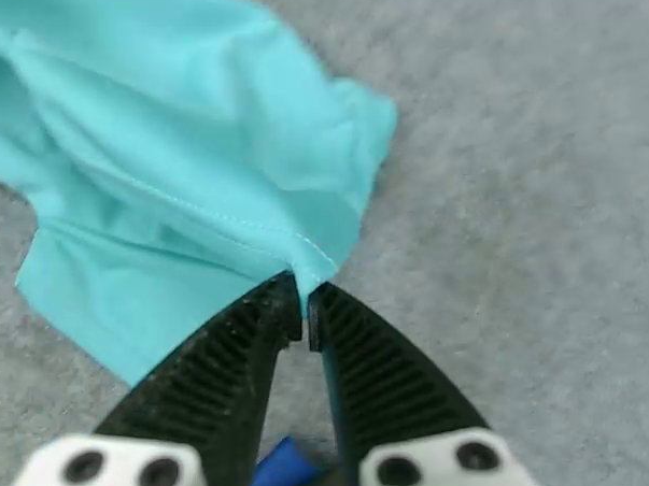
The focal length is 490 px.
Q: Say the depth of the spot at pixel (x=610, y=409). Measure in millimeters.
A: 386 mm
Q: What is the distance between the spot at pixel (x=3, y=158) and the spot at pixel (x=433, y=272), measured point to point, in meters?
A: 0.254 m
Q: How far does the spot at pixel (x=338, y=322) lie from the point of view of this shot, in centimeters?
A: 11.6 cm
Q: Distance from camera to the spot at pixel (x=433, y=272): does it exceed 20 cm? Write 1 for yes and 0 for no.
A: 1
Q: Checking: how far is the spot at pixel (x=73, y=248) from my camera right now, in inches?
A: 10.0 in
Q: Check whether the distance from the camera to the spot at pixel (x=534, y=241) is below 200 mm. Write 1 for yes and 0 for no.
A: 0
